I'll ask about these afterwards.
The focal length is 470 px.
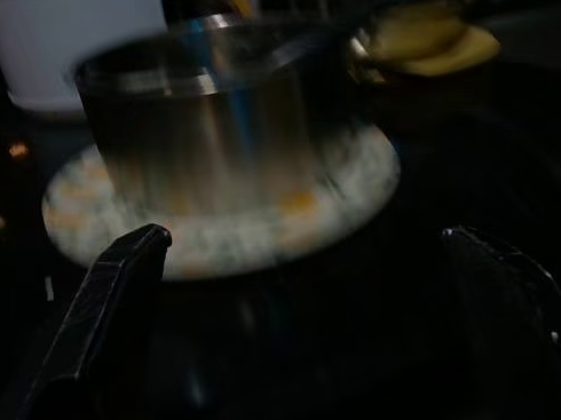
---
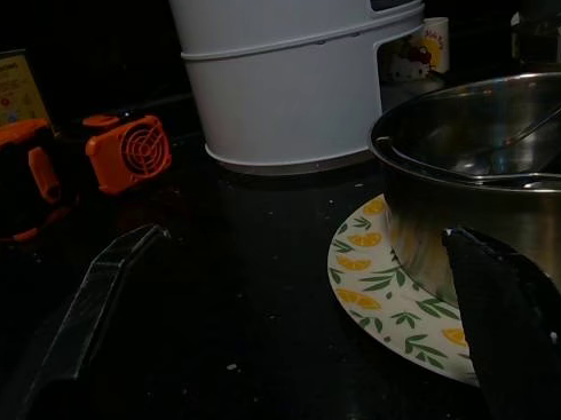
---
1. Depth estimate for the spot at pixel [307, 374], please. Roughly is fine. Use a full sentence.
In this image, the depth of the spot at pixel [307, 374] is roughly 199 millimeters.
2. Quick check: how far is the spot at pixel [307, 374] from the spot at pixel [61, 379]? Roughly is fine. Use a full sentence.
Measured in 3D, the distance from the spot at pixel [307, 374] to the spot at pixel [61, 379] is 150 millimeters.
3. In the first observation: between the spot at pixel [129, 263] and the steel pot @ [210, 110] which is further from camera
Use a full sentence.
Of the spot at pixel [129, 263] and the steel pot @ [210, 110], the camera is farther from the steel pot @ [210, 110].
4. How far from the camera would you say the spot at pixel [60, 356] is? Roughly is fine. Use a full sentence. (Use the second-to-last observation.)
Relative to the camera, the spot at pixel [60, 356] sits at a depth of 66 millimeters.
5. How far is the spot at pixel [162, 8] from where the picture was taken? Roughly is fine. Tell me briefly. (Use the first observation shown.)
The depth of the spot at pixel [162, 8] is 403 millimeters.
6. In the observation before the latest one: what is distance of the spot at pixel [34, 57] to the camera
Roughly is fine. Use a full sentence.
The depth at the spot at pixel [34, 57] is 400 millimeters.
